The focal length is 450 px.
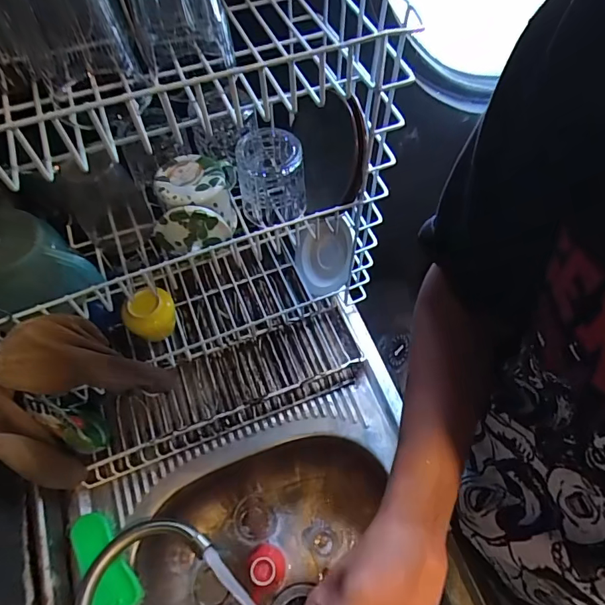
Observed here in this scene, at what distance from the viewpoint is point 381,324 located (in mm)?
1224

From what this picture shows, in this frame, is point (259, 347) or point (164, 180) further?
point (259, 347)

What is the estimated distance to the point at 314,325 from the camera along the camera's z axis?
28.97 inches

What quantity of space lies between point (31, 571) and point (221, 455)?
0.241m

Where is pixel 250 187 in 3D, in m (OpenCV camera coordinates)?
(-0.062, -0.137, 0.541)

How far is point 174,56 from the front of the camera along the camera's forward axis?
397 millimetres

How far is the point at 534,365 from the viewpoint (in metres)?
0.282

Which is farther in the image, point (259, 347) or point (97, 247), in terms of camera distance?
point (259, 347)

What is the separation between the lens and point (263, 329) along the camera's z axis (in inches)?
27.70

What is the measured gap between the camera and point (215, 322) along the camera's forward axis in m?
0.731

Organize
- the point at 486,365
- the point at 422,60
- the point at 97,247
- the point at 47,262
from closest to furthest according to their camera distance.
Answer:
the point at 486,365 < the point at 47,262 < the point at 97,247 < the point at 422,60

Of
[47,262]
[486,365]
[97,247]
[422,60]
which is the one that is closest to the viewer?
[486,365]

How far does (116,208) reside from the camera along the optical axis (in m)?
0.573

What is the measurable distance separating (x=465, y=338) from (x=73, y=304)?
387 mm

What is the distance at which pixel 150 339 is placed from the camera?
686mm

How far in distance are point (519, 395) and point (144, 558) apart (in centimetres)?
60.3

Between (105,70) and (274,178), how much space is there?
7.46 inches

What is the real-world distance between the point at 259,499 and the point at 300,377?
8.37 inches

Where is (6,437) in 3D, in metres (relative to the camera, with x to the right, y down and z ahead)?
(-0.302, 0.138, 0.473)

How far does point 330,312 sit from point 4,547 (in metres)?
0.499

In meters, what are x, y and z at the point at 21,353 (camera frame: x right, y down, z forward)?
(-0.283, 0.051, 0.465)

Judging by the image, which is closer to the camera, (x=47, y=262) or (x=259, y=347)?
(x=47, y=262)

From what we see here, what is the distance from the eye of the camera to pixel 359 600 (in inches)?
11.03
